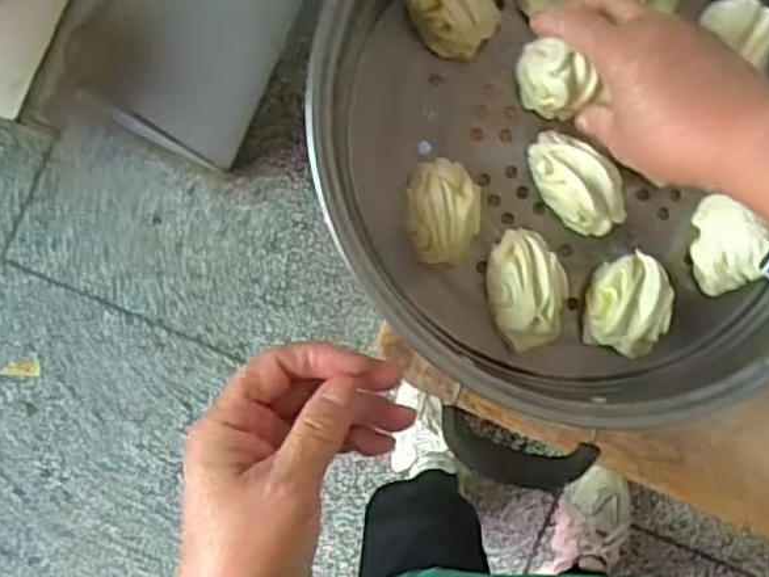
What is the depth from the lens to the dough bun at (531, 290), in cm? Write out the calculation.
Opposite edges: (522, 228), (522, 352)
Real size across the line of sight ≈ 7.3 cm
Apparent size = 352 − 228 = 124 px
Focal length ≈ 800 px
Depth = focal length × real size / apparent size = 800 × 7.3 / 124 = 47.1 cm
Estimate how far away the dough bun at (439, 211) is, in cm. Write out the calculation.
Opposite edges: (443, 157), (443, 264)
Real size across the line of sight ≈ 6.2 cm
Apparent size = 264 − 157 = 107 px
Depth = focal length × real size / apparent size = 800 × 6.2 / 107 = 46.4 cm
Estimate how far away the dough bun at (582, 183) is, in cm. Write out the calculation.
Opposite edges: (539, 133), (620, 224)
Real size across the line of sight ≈ 7.1 cm
Apparent size = √((620 − 539)² + (224 − 133)²) = 122 px
Depth = focal length × real size / apparent size = 800 × 7.1 / 122 = 46.6 cm
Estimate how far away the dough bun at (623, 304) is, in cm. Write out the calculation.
Opposite edges: (636, 250), (635, 357)
Real size across the line of sight ≈ 6.4 cm
Apparent size = √((636 − 635)² + (357 − 250)²) = 107 px
Depth = focal length × real size / apparent size = 800 × 6.4 / 107 = 47.9 cm
